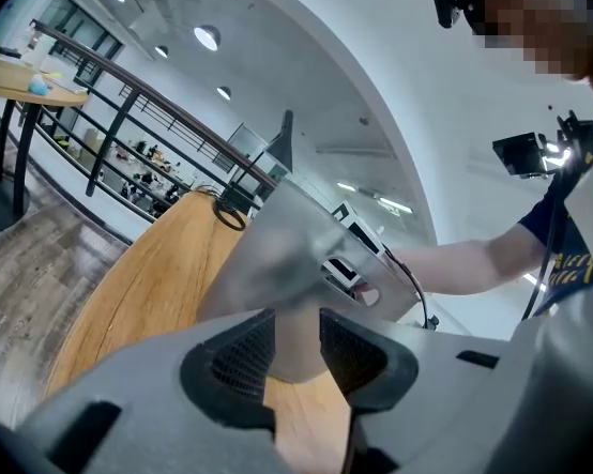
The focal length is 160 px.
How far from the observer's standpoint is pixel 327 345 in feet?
0.339

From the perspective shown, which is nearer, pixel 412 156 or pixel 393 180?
pixel 412 156

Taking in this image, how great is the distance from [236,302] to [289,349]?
0.314 ft

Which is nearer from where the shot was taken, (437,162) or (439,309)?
(437,162)

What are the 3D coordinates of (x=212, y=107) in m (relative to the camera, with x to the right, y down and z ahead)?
(-2.879, -4.396, 4.202)

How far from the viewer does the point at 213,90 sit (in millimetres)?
3904

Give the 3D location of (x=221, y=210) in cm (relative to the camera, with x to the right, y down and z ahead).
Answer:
(-28.9, -10.1, 58.1)

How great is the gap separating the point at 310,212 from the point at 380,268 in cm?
8.8

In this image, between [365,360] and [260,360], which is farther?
[260,360]

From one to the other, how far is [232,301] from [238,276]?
0.105 feet

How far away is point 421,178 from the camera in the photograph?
1.544 meters

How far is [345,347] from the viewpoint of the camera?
83 mm

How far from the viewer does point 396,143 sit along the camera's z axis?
4.485 ft

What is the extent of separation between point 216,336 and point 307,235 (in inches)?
4.15

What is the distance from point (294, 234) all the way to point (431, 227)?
117.80 inches

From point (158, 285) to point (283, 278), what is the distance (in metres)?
0.202

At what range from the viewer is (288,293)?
160mm

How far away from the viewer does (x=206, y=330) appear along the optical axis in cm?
7.4

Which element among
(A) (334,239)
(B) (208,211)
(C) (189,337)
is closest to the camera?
(C) (189,337)

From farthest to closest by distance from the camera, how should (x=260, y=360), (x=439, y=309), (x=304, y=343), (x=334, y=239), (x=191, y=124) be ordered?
1. (x=439, y=309)
2. (x=191, y=124)
3. (x=304, y=343)
4. (x=334, y=239)
5. (x=260, y=360)

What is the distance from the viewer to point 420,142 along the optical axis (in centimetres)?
134.5

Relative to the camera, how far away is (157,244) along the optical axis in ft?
0.833

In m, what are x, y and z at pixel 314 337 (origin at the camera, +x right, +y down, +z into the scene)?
(0.022, 0.124, 0.181)
